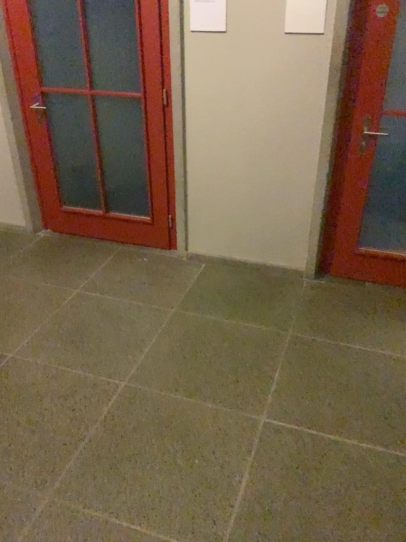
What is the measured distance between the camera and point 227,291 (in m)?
3.26

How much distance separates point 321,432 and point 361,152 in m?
1.65

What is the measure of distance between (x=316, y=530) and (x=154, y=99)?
8.38 feet

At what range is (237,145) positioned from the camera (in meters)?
3.14

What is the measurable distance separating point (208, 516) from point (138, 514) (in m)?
0.27

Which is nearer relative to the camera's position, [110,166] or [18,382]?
[18,382]

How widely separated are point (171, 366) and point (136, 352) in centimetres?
23

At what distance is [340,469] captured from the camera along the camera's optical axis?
210 cm

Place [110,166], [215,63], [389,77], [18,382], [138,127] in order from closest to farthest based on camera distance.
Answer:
[18,382] < [389,77] < [215,63] < [138,127] < [110,166]

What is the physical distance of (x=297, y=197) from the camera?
3.19 m

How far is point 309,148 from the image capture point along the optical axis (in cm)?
301

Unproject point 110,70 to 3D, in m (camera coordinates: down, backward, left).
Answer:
(-1.33, -3.31, 0.62)

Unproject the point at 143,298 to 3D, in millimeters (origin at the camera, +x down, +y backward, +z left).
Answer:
(176, -3205, 385)

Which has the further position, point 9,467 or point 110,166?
point 110,166

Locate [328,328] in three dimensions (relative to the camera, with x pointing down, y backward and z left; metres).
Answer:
(0.34, -2.91, -0.73)

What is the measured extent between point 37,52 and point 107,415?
280 cm

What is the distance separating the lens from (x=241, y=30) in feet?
9.16

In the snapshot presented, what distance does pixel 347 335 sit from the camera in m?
2.85

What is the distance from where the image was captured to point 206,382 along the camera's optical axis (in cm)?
255

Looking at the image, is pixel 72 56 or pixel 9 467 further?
pixel 72 56

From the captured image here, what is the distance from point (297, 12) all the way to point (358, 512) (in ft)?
7.93

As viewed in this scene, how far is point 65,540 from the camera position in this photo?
1848 millimetres

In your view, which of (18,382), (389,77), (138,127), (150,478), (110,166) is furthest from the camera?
(110,166)
